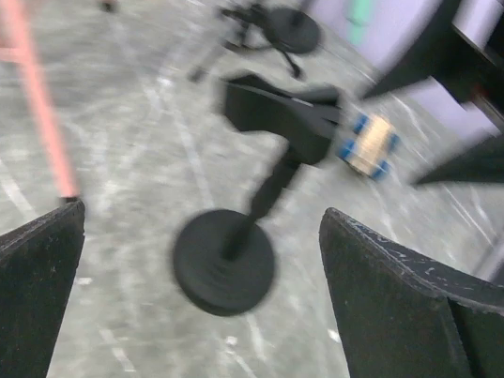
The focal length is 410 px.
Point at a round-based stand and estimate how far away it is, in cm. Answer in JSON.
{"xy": [225, 286], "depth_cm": 37.9}
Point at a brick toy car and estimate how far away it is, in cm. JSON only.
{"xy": [366, 150], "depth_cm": 52.6}
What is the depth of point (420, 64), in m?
0.335
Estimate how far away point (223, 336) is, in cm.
36.7
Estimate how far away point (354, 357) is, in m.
0.111
